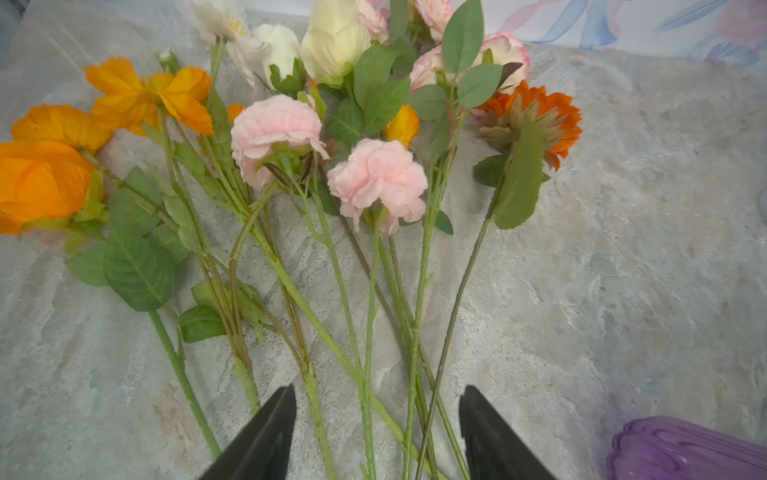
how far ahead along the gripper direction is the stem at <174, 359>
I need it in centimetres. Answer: 8.5 centimetres
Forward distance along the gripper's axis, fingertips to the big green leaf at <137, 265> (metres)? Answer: 0.117 metres
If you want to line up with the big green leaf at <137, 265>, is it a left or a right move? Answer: Left
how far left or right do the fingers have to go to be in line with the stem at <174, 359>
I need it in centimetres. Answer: Left: 15.1 centimetres
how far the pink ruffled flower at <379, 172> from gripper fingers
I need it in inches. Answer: 5.7 inches
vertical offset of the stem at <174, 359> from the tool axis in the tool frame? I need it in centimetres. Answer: Down: 7.3 centimetres
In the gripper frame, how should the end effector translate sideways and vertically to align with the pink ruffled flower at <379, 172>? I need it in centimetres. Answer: Right: 0.4 centimetres; up: 4.5 centimetres
